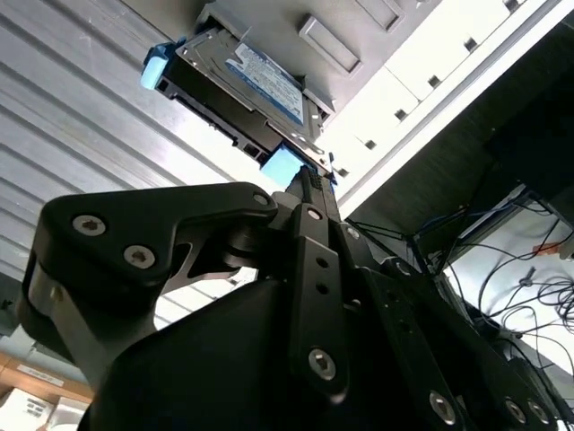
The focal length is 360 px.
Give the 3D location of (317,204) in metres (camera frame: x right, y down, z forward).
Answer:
(0.012, -0.003, 0.134)

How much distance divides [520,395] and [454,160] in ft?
4.14

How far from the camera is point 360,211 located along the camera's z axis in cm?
132.0

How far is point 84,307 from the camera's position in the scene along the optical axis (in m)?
0.07

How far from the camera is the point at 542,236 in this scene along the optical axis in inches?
48.49

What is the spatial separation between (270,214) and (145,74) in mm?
101

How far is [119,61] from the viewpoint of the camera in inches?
12.24

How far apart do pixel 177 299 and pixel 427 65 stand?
0.40m

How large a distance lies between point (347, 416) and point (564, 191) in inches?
42.75

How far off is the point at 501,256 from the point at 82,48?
4.572ft

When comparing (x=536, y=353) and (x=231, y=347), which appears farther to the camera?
(x=536, y=353)

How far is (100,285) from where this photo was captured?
0.224 ft

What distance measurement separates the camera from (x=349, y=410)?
0.212ft

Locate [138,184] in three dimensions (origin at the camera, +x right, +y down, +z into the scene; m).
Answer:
(-0.157, -0.031, 0.377)

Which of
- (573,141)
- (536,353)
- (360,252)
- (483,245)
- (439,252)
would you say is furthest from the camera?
(536,353)

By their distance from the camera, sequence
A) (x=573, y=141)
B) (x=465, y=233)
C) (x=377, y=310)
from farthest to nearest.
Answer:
(x=465, y=233) → (x=573, y=141) → (x=377, y=310)

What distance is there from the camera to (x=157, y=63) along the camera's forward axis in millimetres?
159

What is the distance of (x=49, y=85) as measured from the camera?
323 mm

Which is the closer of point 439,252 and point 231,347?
point 231,347

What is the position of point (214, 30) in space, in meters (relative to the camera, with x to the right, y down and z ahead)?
(-0.049, -0.126, 0.242)

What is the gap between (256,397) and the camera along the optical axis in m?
0.06

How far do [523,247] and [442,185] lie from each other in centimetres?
36.5

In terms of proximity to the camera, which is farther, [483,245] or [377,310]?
[483,245]
